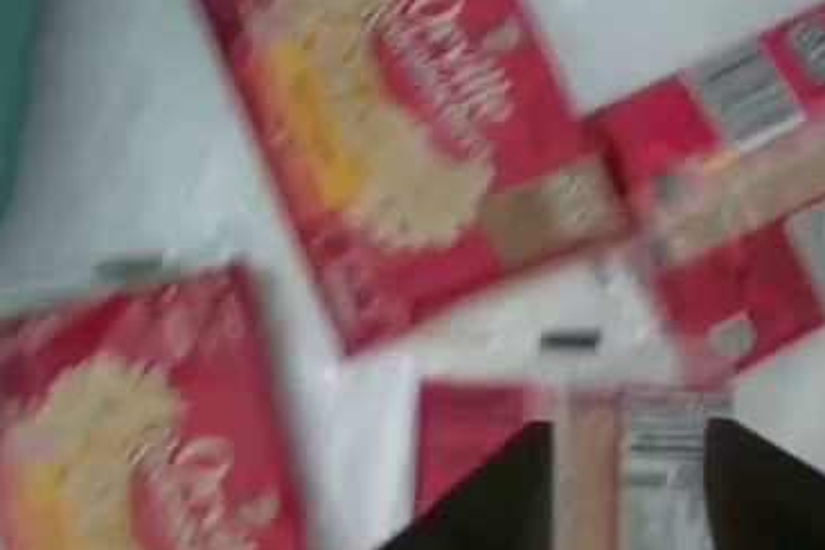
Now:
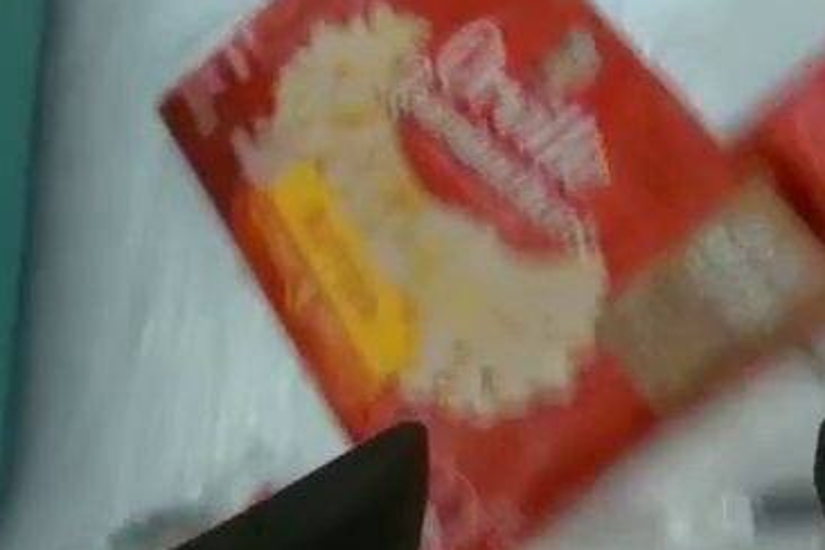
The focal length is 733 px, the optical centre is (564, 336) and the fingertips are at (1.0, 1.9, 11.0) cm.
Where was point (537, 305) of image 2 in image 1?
[444, 188]
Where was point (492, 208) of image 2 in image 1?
[428, 117]
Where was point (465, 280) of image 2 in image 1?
[400, 158]
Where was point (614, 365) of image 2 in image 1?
[482, 238]
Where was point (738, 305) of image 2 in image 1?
[564, 221]
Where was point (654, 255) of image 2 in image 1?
[523, 179]
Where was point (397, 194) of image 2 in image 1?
[364, 85]
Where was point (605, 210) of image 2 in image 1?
[501, 142]
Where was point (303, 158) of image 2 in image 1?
[296, 35]
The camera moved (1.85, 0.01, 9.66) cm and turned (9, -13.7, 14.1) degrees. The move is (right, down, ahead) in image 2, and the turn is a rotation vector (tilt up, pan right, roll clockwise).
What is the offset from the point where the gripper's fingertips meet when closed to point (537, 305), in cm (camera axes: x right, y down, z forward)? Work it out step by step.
Match in image 1: (444, 188)
Lens distortion: small
Corrected for the turn = (444, 188) rotated by (-9, 13.7, -14.1) degrees = (602, 317)
Parallax in x = 602 − 537 = 65 px
Pixels from centre = 602 − 564 = 38 px
Depth = (focal length × move right − pixels from centre × move ahead) / parallax = (733 × 1.85 − 38 × 9.66) / 65 = (1356.05 − 367.08) / 65 = 988.97 / 65 = 15.2 cm
Right of the camera = (x − centre x) × depth / focal length = (537 − 564) × 15.2 / 733 = -0.6 cm
Down from the camera = (y − centre y) × depth / focal length = (305 − 336) × 15.2 / 733 = -0.6 cm
Offset = (right, down, depth) − fingertips = (-0.6, -0.6, 15.2) − (1.0, 1.9, 11.0) = (-1.6, -2.5, 4.2) cm
Between the fingers? no
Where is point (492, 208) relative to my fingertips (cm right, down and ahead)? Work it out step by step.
Match in image 1: (428, 117)
Lens distortion: small
Corrected for the turn = (428, 117) rotated by (-9, 13.7, -14.1) degrees = (572, 257)
Parallax in x = 572 − 492 = 80 px
Pixels from centre = 572 − 564 = 8 px
Depth = (focal length × move right − pixels from centre × move ahead) / parallax = (733 × 1.85 − 8 × 9.66) / 80 = (1356.05 − 77.28) / 80 = 1278.77 / 80 = 16.0 cm
Right of the camera = (x − centre x) × depth / focal length = (492 − 564) × 16.0 / 733 = -1.6 cm
Down from the camera = (y − centre y) × depth / focal length = (208 − 336) × 16.0 / 733 = -2.8 cm
Offset = (right, down, depth) − fingertips = (-1.6, -2.8, 16.0) − (1.0, 1.9, 11.0) = (-2.6, -4.7, 5.0) cm
Between the fingers? no
